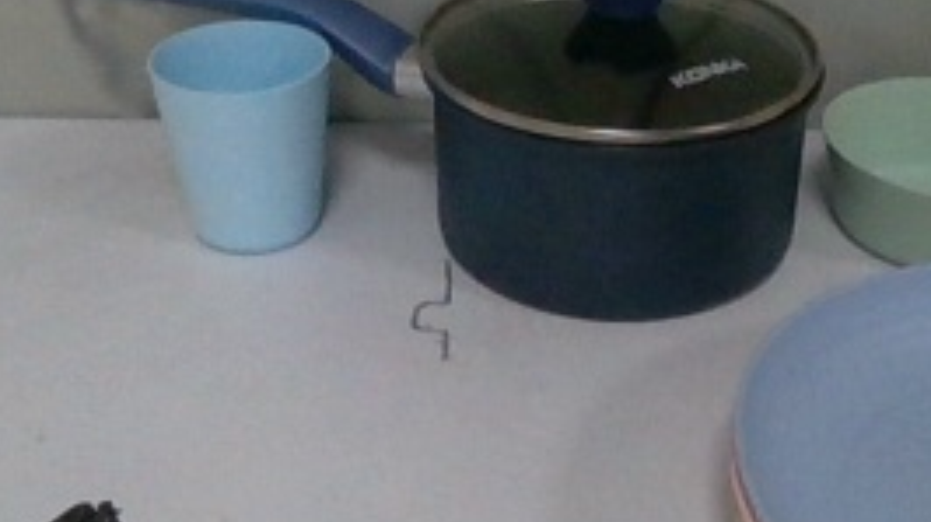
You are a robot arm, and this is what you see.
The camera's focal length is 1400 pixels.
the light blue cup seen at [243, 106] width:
65 millimeters.
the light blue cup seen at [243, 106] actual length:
100 millimeters.
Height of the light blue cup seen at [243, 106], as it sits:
84 millimeters.
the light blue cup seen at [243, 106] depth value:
563 millimeters.
